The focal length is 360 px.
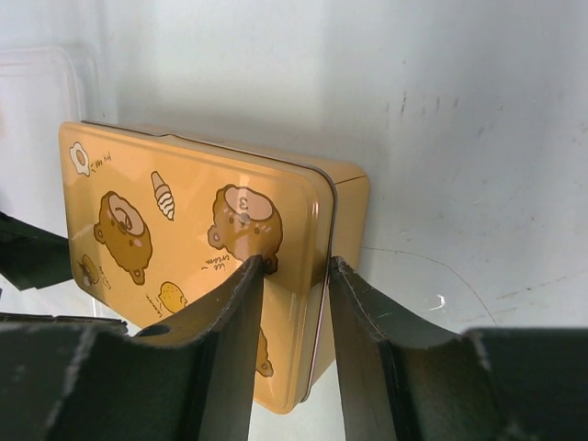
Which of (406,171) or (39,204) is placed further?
(39,204)

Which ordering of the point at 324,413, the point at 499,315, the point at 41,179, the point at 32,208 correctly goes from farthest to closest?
1. the point at 32,208
2. the point at 41,179
3. the point at 324,413
4. the point at 499,315

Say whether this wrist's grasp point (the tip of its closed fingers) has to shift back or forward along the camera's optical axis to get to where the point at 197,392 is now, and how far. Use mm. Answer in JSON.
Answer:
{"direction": "back", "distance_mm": 93}

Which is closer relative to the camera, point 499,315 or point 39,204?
point 499,315

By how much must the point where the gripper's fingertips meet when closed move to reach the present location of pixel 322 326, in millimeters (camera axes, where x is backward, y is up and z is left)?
(-15, -31, -12)

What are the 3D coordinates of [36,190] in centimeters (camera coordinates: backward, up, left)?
(-36.5, 3.3, 26.9)

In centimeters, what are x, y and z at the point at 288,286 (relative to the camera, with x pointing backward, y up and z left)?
(-14.6, -2.6, 0.4)

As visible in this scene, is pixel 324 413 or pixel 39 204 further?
pixel 39 204

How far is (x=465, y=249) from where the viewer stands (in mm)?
154

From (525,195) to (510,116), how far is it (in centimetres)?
3.1

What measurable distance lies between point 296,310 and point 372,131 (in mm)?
87

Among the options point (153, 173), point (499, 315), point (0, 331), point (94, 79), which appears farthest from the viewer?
point (94, 79)

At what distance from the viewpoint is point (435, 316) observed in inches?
6.59

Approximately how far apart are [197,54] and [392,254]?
0.532ft

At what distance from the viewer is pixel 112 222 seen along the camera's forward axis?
204mm

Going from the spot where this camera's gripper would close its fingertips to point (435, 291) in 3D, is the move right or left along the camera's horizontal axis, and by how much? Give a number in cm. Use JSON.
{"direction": "right", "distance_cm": 6.4}

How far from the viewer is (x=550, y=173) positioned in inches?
5.20

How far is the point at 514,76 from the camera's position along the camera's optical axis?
0.132 m

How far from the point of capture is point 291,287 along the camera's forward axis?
0.476 ft

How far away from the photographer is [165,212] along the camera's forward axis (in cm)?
17.6

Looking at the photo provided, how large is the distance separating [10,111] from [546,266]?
1.527 feet

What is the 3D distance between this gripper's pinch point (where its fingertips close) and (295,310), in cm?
2.0

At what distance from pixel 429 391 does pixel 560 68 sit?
0.133 metres

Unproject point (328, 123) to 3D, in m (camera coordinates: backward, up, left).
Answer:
(-0.176, 0.049, -0.015)

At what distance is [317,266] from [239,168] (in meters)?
0.051

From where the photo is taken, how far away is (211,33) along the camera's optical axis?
8.03 inches

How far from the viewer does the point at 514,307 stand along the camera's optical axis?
14.8 cm
